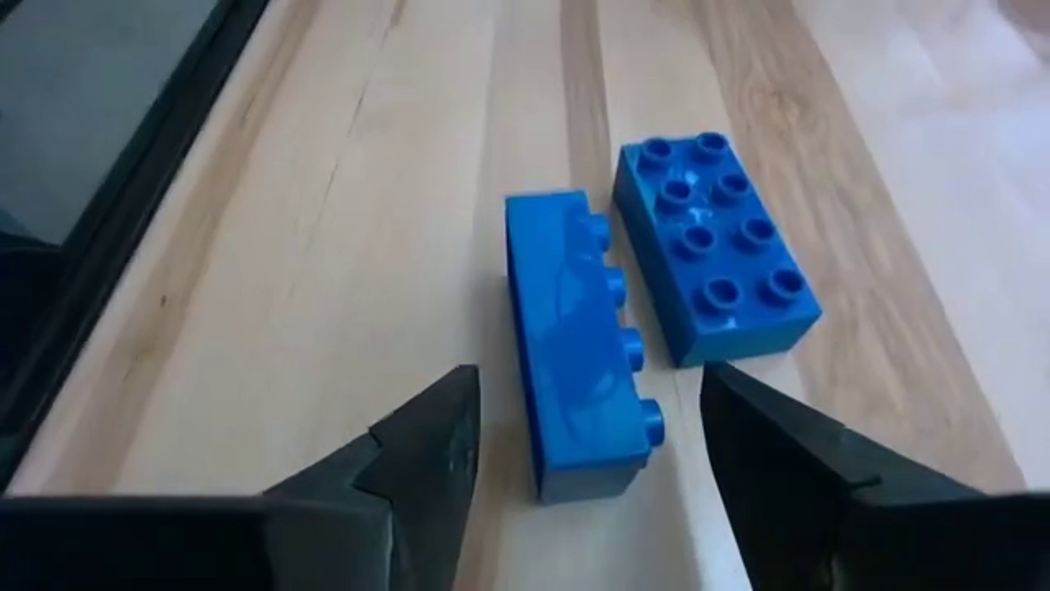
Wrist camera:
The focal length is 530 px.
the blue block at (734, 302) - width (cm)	3
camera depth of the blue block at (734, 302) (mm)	120
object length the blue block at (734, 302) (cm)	6
